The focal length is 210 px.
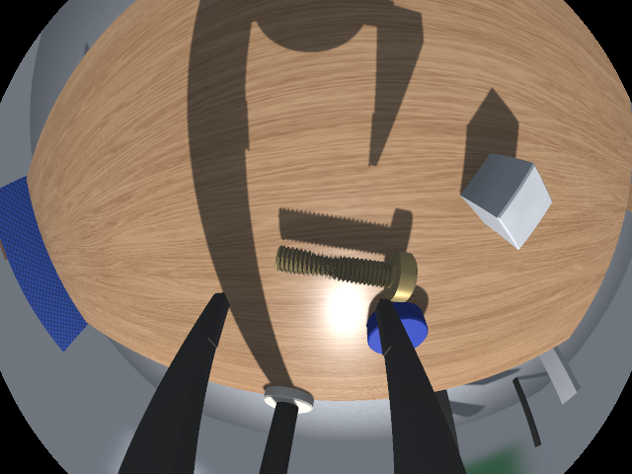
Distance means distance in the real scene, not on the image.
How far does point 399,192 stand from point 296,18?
0.496 feet

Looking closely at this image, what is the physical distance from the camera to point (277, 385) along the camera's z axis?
29.3cm

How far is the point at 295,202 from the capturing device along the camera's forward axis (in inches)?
6.14

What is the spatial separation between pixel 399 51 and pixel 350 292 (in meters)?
0.198

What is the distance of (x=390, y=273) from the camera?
0.144m

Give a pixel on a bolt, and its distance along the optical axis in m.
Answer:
(355, 270), 0.144 m

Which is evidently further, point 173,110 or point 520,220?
point 173,110

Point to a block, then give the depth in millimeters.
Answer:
[509, 197], 87 millimeters

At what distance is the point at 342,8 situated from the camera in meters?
0.087

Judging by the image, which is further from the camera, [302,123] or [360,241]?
[360,241]

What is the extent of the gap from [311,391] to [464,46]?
460 mm

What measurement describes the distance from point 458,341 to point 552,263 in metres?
0.160

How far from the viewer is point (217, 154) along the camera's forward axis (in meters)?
0.146

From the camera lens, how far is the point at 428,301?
181mm

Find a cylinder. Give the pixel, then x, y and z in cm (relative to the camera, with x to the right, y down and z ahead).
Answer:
(409, 320), at (8.1, 7.3, 16.4)

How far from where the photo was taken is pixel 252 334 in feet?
0.762

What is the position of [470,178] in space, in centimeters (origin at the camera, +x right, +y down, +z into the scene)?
(11.8, -4.5, 12.9)

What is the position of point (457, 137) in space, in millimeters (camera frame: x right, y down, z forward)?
(102, -71, 118)

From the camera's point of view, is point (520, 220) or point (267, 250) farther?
point (267, 250)

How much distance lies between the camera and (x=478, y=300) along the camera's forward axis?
17.5cm
